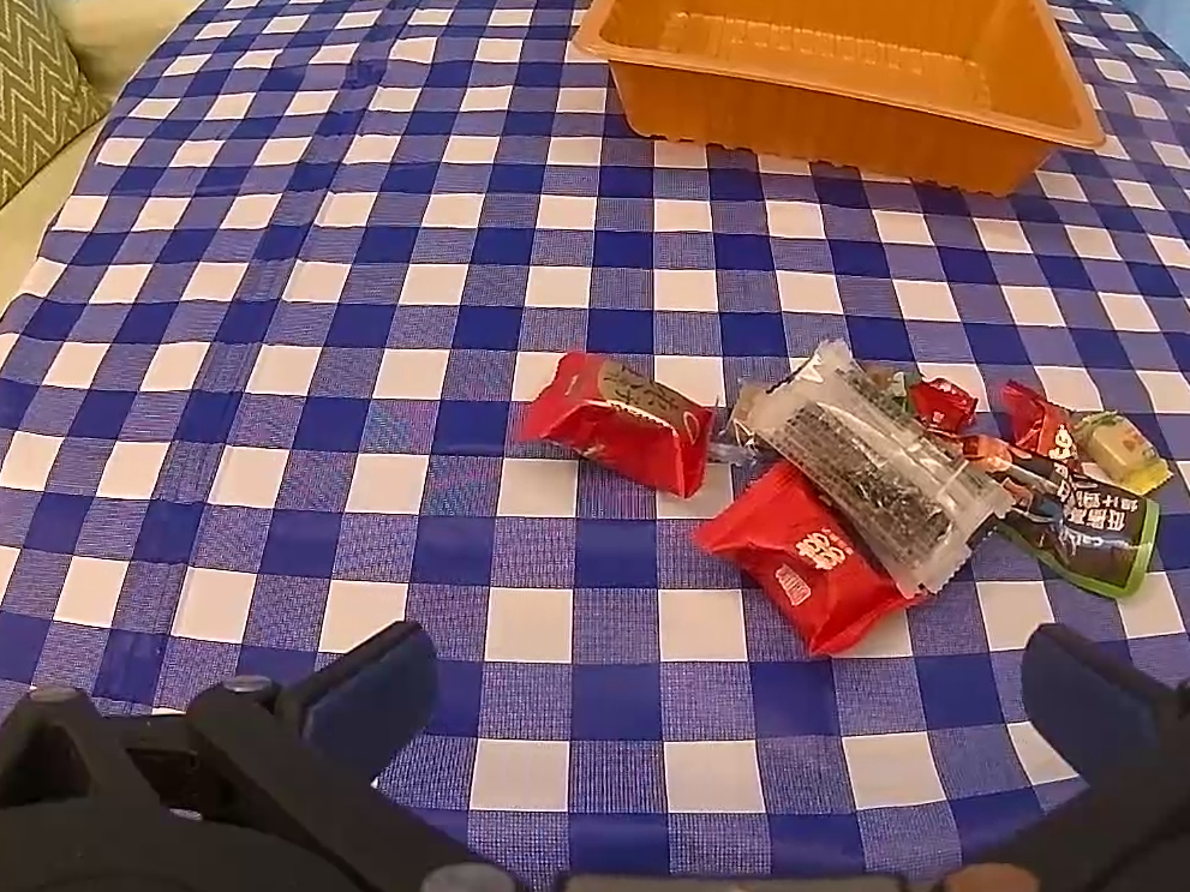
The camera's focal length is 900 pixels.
(1) If the frame were rotated by two half-turns, where would the red packet near (619, 423) sit relative to the red pouch, left or right?
Solution: Left
(2) If the red pouch were nudged slightly to the right in the image, would the gap between it and the red packet near (619, 423) in the photo shrink?
Solution: No
(3) If you cut the photo in half but wanted to keep the part of the empty orange tray near (841, 117), which half would you throw away, left or right?
Solution: Left
